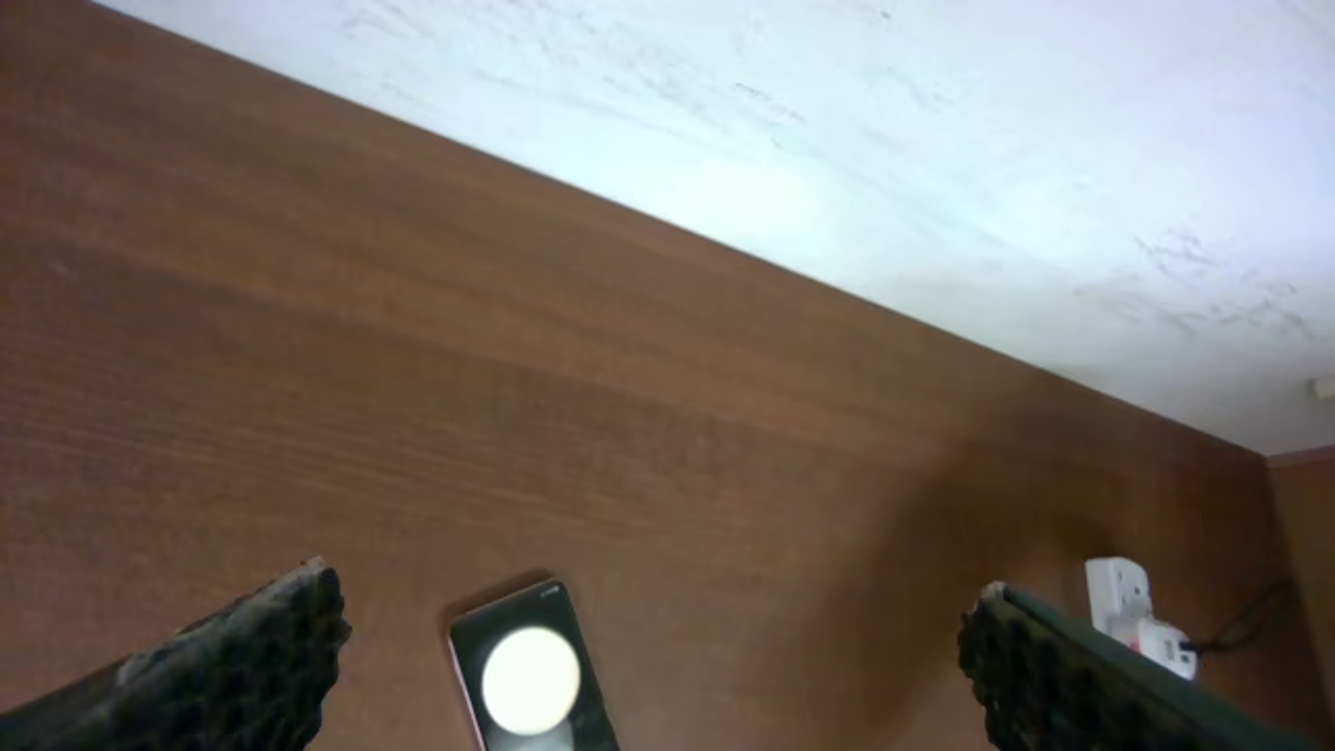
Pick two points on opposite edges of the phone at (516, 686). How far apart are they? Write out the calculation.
Real size ≈ 7.2 cm
Edge pixels: (468, 702), (591, 662)
Apparent size = √((591 − 468)² + (702 − 662)²) = 129 px
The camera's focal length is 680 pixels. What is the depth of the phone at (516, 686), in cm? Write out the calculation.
Distance from the camera = focal length × real size ÷ apparent size = 680 × 7.2 ÷ 129 = 38.0 cm
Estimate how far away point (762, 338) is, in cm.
54.7
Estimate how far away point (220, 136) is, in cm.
39.9
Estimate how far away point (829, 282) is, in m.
0.599
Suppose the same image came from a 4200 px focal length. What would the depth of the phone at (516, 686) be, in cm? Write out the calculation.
Distance from the camera = focal length × real size ÷ apparent size = 4200 × 7.2 ÷ 129 = 234.4 cm
